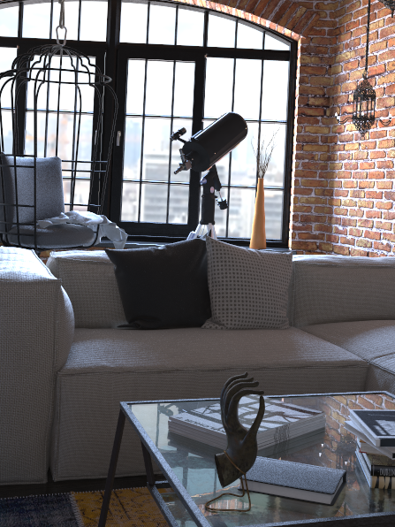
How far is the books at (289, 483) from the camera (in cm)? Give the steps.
Edges: (246, 473), (340, 490)
True size ≈ 17.9 cm
Size in pixels = √((340 − 246)² + (490 − 473)²) = 96 px
Focal length ≈ 780 px
Depth = focal length × true size ÷ size in pixels = 780 × 17.9 ÷ 96 = 145.4 cm
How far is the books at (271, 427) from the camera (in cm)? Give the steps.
Edges: (168, 419), (325, 423)
True size ≈ 36.3 cm
Size in pixels = √((325 − 168)² + (423 − 419)²) = 157 px
Depth = focal length × true size ÷ size in pixels = 780 × 36.3 ÷ 157 = 180.3 cm
